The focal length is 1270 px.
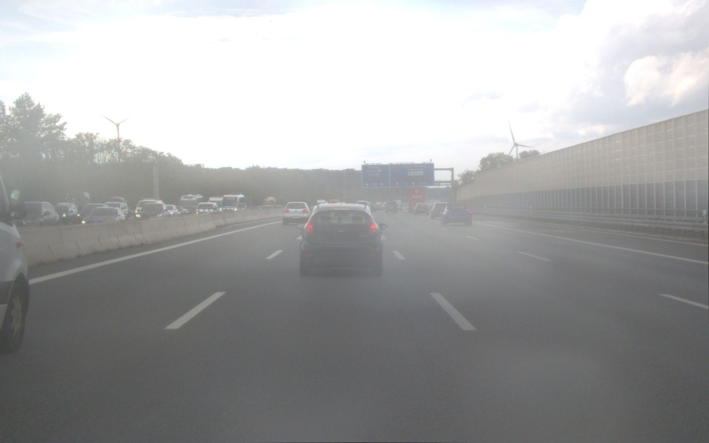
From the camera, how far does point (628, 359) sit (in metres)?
12.1

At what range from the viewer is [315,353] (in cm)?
1242

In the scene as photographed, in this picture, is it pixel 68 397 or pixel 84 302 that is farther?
pixel 84 302

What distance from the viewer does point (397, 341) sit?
45.0 ft

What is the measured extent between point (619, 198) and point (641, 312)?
6197 centimetres

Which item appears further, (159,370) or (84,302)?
(84,302)

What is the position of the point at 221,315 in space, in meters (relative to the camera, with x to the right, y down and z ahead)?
(-1.70, 1.27, 16.40)

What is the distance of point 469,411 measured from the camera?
9097 mm

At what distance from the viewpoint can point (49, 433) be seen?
817cm

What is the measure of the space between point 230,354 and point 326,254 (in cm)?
1107

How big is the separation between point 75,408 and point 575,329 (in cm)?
733

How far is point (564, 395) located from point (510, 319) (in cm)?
630

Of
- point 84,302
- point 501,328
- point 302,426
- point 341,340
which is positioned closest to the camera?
point 302,426

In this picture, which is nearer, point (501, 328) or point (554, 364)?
point (554, 364)

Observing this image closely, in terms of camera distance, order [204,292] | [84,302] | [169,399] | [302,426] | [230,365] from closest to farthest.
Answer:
[302,426]
[169,399]
[230,365]
[84,302]
[204,292]

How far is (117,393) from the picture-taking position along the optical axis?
982 centimetres

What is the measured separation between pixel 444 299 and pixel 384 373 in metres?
8.38

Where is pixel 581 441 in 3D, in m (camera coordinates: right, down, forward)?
(1.45, 1.41, 8.01)

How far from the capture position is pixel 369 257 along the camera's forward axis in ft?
76.6

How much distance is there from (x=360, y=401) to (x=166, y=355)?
316cm

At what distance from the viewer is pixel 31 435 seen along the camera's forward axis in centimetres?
816

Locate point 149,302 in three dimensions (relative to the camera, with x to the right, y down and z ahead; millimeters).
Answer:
(-2937, 1221, 18289)

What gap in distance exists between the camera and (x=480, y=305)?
18257mm
